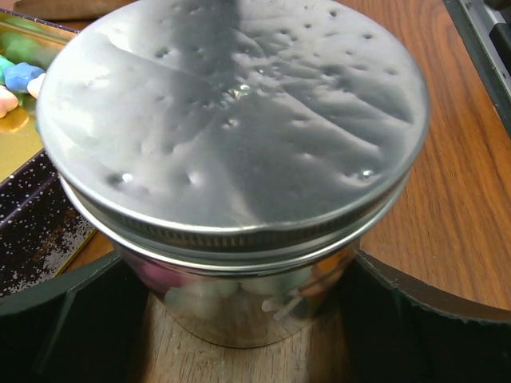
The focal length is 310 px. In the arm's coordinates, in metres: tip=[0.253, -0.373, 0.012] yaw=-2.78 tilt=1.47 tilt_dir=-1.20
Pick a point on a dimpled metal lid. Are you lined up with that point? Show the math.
Dimpled metal lid: at (224, 117)
Where the gripper would land if lowered straight down: (243, 245)
Error right in the picture: about 0.004 m
Error up in the picture: about -0.019 m (measured parallel to the ground, though from here the point appears above the landing spot)
Picture right, in the arm's axes = (cos(yaw), sin(yaw)) = (cos(-2.78), sin(-2.78)) = (-0.935, -0.354)
Picture up, in the arm's axes = (-sin(yaw), cos(yaw)) = (0.354, -0.935)
Move = error right * picture right + error up * picture up = 0.004 * (-0.935, -0.354) + (-0.019) * (0.354, -0.935) = (-0.010, 0.016) m
Goal = tip + move = (0.253, -0.373) + (-0.010, 0.016) = (0.243, -0.357) m
Distance to move = sqrt((-0.010)^2 + 0.016^2) = 0.019 m
Lined up (within 0.02 m)? 0.019 < 0.02, so yes
